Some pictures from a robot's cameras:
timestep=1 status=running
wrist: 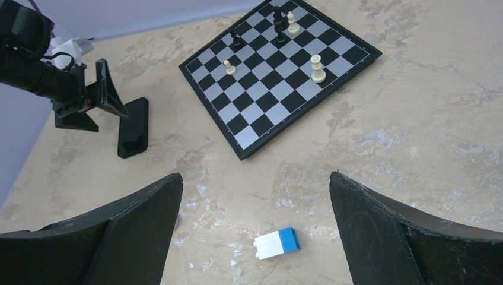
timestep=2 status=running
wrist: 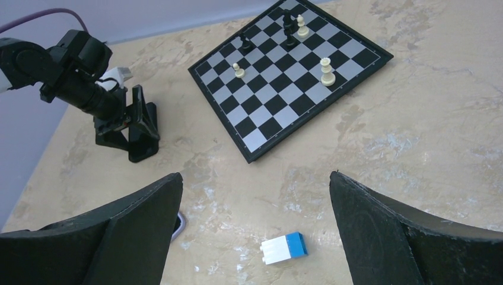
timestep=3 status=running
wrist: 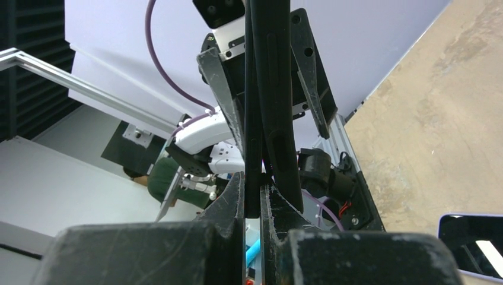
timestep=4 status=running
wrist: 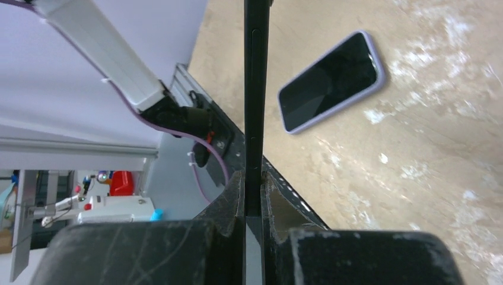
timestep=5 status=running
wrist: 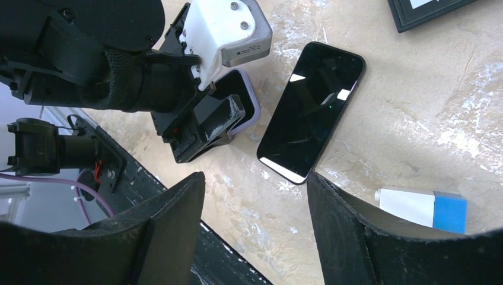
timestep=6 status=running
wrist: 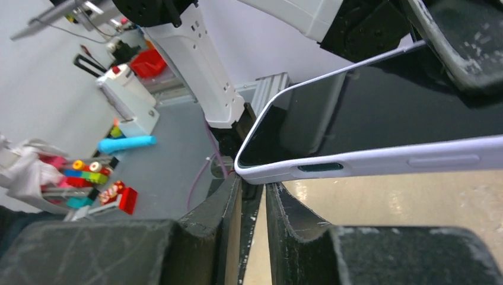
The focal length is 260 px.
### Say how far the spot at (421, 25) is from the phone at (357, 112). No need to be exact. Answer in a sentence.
The distance of the spot at (421, 25) from the phone at (357, 112) is about 0.05 m.

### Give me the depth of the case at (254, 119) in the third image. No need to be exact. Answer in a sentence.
From the lens, the case at (254, 119) in the third image is about 0.10 m away.

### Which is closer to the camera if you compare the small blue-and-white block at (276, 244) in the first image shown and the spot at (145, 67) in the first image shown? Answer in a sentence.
Of the two, the small blue-and-white block at (276, 244) in the first image shown and the spot at (145, 67) in the first image shown, the one nearest the camera is the small blue-and-white block at (276, 244) in the first image shown.

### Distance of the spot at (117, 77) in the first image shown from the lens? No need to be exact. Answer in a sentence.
As far as I can tell, the spot at (117, 77) in the first image shown is 0.71 m from the camera.

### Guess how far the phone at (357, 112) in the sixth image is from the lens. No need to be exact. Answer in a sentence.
The phone at (357, 112) in the sixth image is at a depth of 0.11 m.

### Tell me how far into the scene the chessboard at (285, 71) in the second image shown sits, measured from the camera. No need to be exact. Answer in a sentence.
The estimated depth of the chessboard at (285, 71) in the second image shown from the camera is 0.51 m.

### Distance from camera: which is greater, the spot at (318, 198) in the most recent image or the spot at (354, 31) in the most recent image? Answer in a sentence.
Between the spot at (318, 198) in the most recent image and the spot at (354, 31) in the most recent image, the greater distance from the camera belongs to the spot at (318, 198) in the most recent image.

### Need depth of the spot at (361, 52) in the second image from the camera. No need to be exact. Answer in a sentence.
The range from the camera to the spot at (361, 52) in the second image is 0.47 m.

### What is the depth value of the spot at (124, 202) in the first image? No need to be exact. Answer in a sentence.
The depth of the spot at (124, 202) in the first image is 0.10 m.

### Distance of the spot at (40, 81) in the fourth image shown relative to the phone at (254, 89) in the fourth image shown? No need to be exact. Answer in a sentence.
The Euclidean distance from the phone at (254, 89) in the fourth image shown to the spot at (40, 81) in the fourth image shown measures 0.75 m.

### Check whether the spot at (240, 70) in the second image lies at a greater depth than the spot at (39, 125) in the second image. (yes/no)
no

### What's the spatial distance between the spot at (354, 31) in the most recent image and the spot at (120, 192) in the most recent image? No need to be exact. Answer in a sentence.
Measured in 3D, the distance from the spot at (354, 31) in the most recent image to the spot at (120, 192) in the most recent image is 0.65 m.

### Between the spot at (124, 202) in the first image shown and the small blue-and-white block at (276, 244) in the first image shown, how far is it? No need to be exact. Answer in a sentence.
The distance from the small blue-and-white block at (276, 244) in the first image shown to the spot at (124, 202) in the first image shown is 0.31 m.

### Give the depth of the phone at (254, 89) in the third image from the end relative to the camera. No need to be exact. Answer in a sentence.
The distance from the camera to the phone at (254, 89) in the third image from the end is 0.09 m.

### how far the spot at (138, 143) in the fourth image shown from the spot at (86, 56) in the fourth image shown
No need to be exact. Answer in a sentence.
The spot at (138, 143) in the fourth image shown and the spot at (86, 56) in the fourth image shown are 0.50 m apart.

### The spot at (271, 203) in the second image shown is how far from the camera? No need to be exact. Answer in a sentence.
The z-distance from the camera to the spot at (271, 203) in the second image shown is 0.43 m.

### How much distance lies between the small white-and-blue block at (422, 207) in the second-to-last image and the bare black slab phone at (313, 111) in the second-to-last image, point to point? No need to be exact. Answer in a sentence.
A straight line from the small white-and-blue block at (422, 207) in the second-to-last image to the bare black slab phone at (313, 111) in the second-to-last image would be 0.13 m long.

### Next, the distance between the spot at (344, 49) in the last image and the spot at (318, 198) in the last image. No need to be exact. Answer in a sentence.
As the crow flies, the spot at (344, 49) in the last image to the spot at (318, 198) in the last image is 0.28 m.

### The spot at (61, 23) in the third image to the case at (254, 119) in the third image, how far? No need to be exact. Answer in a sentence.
From the spot at (61, 23) in the third image to the case at (254, 119) in the third image it is 3.31 m.

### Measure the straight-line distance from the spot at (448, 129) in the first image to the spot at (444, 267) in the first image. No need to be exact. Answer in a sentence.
The distance from the spot at (448, 129) in the first image to the spot at (444, 267) in the first image is 0.41 m.

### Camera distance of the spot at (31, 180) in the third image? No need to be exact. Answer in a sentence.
The spot at (31, 180) in the third image is at a depth of 2.54 m.

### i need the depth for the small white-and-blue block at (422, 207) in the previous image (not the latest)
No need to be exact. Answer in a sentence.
From where the picture was taken, the small white-and-blue block at (422, 207) in the previous image (not the latest) is about 0.20 m away.

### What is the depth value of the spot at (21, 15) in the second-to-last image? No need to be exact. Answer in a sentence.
The camera is separated from the spot at (21, 15) in the second-to-last image by 0.12 m.

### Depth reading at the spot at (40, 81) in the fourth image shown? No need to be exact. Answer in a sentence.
The spot at (40, 81) in the fourth image shown is at a depth of 0.62 m.

